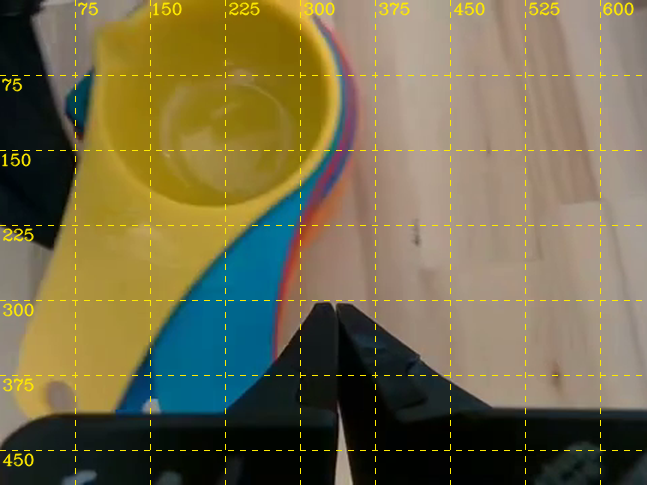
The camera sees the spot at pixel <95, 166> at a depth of 4.3 in.
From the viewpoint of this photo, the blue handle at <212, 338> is 4.4 in away.
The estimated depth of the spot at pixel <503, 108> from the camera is 7.2 in.
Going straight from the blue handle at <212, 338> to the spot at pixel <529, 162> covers 5.5 in.
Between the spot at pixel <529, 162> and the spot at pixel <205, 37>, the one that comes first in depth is the spot at pixel <205, 37>.
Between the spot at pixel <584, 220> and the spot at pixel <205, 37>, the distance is 6.0 in.
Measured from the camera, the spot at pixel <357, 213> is 7.0 in away.
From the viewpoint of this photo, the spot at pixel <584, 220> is 6.9 in away.
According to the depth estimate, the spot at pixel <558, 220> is 6.9 in from the camera.
